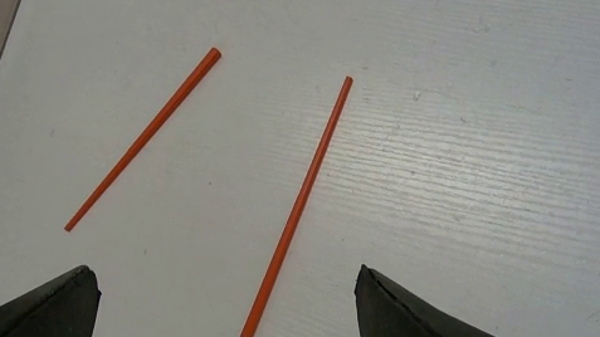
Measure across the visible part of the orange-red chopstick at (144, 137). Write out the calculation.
Real size ≈ 18.7 cm
Edges: (67, 230), (217, 50)
Apparent size = √((217 − 67)² + (230 − 50)²) = 234 px
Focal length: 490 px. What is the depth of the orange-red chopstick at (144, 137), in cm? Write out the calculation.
Distance = focal length × real size / apparent size = 490 × 18.7 / 234 = 39.2 cm
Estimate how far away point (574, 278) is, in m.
0.263
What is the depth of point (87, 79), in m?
0.416
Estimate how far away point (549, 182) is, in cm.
27.3
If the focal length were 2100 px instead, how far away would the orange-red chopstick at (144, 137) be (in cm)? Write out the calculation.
Distance = focal length × real size / apparent size = 2100 × 18.7 / 234 = 167.8 cm
